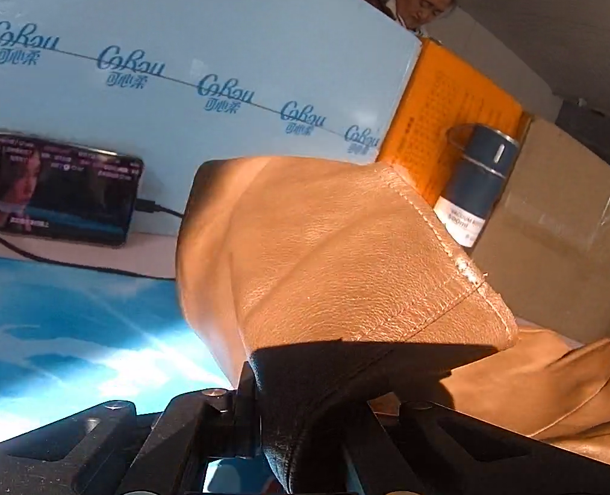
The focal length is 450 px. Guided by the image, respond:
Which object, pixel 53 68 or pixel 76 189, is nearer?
pixel 53 68

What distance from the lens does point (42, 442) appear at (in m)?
0.067

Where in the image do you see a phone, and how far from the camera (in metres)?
[35, 190], 0.284 metres

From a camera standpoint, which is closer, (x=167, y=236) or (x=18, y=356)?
(x=18, y=356)

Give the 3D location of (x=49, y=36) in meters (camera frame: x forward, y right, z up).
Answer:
(0.253, -0.176, 0.150)

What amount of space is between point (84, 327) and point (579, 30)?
4.487 m

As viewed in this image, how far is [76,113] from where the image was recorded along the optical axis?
11.48 inches

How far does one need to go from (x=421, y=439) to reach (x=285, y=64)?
0.363 metres

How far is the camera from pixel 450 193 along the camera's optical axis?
521mm

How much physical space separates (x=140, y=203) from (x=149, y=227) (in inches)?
1.27

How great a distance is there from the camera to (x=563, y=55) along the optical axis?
13.100 ft

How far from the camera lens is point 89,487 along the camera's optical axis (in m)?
0.060

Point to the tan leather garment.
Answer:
[349,261]

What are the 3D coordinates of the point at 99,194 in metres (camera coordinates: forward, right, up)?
(0.314, -0.155, 0.041)

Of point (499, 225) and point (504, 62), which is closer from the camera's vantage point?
point (499, 225)

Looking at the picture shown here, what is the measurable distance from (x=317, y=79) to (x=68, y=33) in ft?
0.756

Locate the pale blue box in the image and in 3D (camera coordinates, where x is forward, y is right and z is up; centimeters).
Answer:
(150, 47), at (30.3, -11.4, 15.3)

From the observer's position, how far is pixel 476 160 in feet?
1.637

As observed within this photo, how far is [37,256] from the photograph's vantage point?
0.893ft

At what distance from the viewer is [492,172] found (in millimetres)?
495
